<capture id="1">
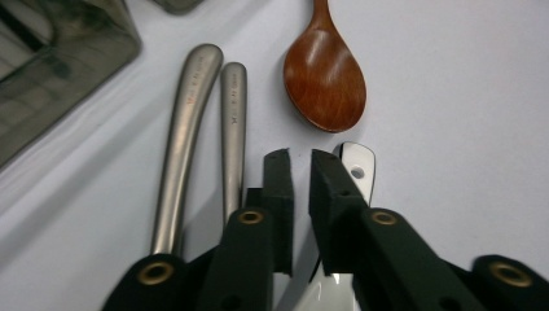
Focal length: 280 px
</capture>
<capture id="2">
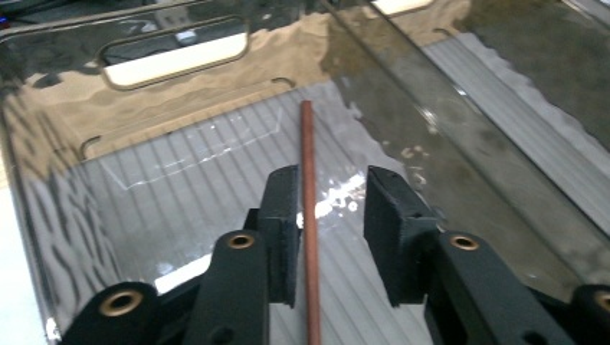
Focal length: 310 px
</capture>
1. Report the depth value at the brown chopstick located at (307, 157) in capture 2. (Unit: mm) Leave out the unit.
204
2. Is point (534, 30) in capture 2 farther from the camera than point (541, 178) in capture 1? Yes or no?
yes
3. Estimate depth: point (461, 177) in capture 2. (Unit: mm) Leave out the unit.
138
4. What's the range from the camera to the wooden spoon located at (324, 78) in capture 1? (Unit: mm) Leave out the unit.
136
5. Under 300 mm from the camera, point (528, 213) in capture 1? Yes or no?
yes
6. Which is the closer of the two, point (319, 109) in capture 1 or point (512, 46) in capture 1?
point (319, 109) in capture 1
